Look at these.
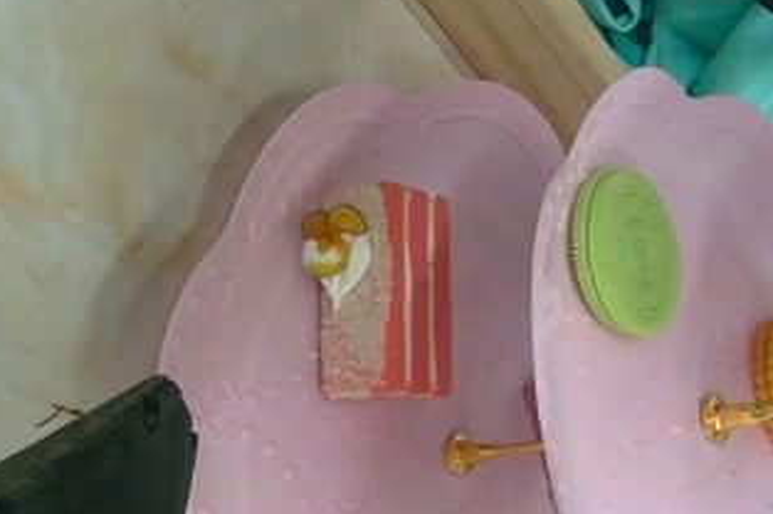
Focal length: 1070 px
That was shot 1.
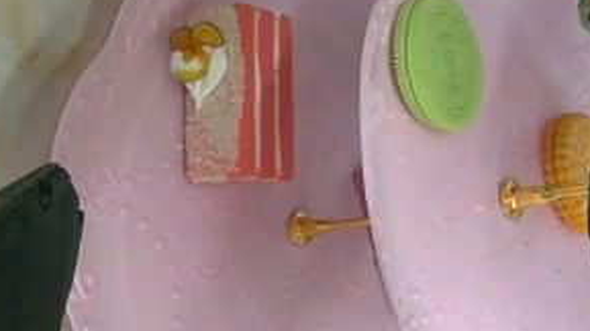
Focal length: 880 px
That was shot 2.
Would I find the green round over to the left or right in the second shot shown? right
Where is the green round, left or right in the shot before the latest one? right
